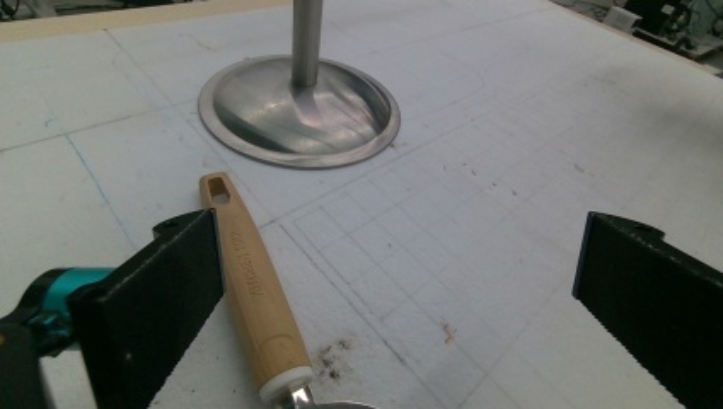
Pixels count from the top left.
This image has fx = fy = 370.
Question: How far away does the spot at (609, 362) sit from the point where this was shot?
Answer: Maybe 17.6 cm.

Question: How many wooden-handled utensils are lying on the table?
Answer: Just one

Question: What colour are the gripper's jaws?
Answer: The gripper's jaws are black.

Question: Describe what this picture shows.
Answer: A robot gripper's two black jaws are over a white table marked with pencil lines, where a utensil with a wooden handle lies near a round metal base with an upright post.

